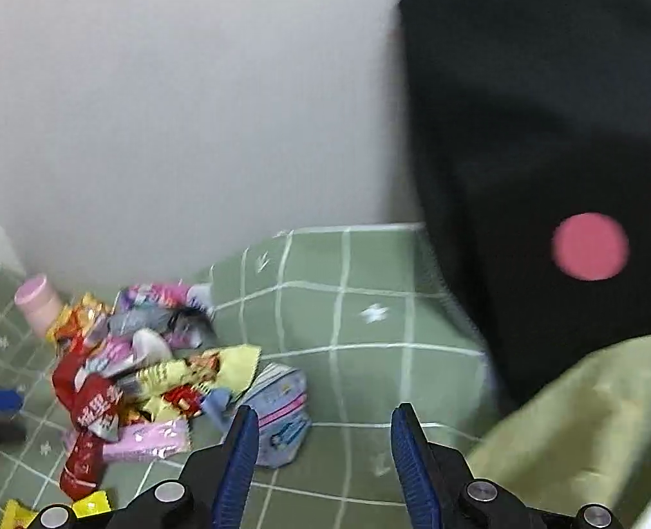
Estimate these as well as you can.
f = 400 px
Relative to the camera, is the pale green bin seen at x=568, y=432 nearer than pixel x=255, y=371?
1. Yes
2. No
1
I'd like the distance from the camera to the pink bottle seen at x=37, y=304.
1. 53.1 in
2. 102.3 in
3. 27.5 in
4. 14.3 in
4
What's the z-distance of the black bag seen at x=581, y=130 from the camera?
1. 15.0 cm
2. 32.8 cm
1
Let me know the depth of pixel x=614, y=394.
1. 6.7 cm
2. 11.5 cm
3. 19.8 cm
2
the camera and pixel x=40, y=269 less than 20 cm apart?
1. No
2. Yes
1
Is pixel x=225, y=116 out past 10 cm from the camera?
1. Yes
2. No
1
